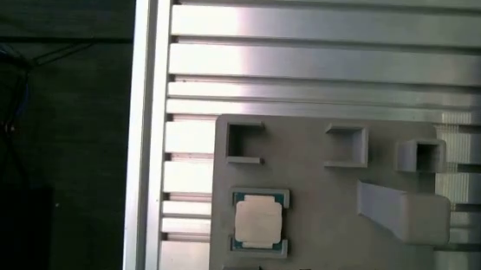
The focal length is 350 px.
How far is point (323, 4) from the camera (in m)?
0.350
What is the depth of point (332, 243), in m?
0.335
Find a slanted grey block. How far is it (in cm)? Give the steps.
Pixel: (417, 217)
Edge pixels: (398, 238), (406, 192)
Span in the image = √((406 − 398)² + (238 − 192)²) = 47 px
Physical span ≈ 2.8 cm
Distance from the camera = focal length × physical span ÷ span in the image = 350 × 2.8 ÷ 47 = 20.9 cm
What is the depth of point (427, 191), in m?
0.336
